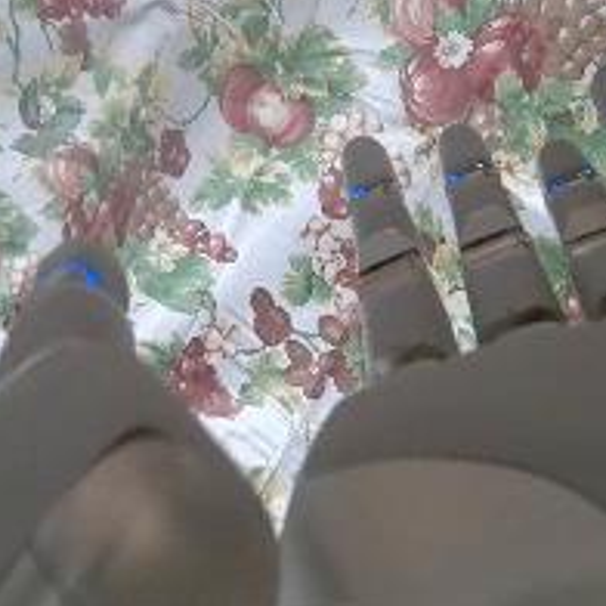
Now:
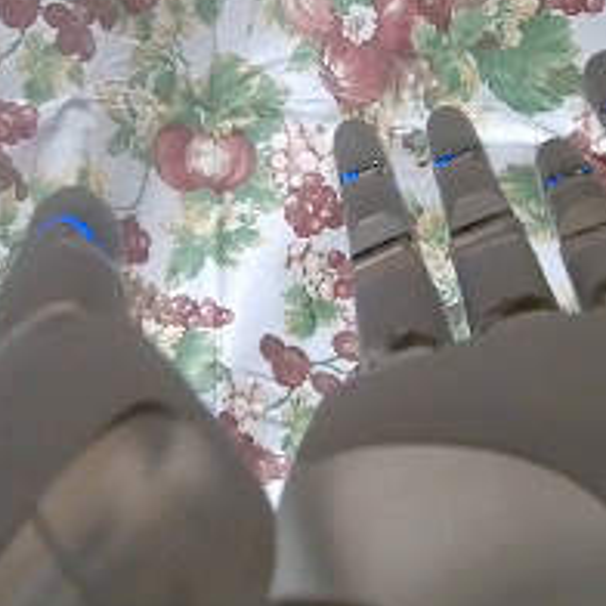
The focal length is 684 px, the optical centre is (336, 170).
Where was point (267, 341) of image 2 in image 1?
[259, 293]
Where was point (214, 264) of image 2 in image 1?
[239, 206]
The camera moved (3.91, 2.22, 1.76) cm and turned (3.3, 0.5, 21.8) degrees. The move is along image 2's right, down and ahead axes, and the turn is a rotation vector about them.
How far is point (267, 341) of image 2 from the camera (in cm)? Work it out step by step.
Same point in image 1: (259, 293)
Lens distortion: small, but non-square pixels can throw off triangulation
Estimated depth ≈ 63.5 cm
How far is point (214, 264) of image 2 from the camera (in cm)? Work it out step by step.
Same point in image 1: (239, 206)
Lens distortion: small, but non-square pixels can throw off triangulation
Estimated depth ≈ 62.3 cm
